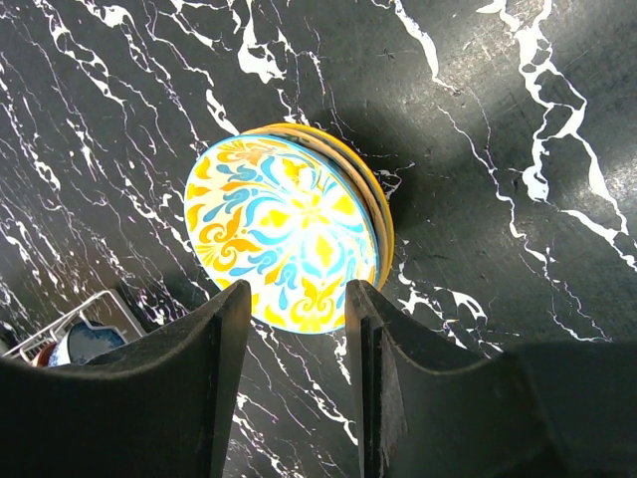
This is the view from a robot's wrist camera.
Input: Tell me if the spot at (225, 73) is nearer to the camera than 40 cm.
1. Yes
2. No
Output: 1
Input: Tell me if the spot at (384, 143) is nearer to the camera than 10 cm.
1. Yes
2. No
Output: 2
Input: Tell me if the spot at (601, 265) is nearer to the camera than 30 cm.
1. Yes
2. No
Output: 1
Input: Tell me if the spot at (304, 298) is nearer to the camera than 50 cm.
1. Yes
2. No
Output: 1
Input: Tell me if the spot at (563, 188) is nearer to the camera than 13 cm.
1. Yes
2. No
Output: 2
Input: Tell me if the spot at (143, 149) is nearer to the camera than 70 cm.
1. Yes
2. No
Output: 1
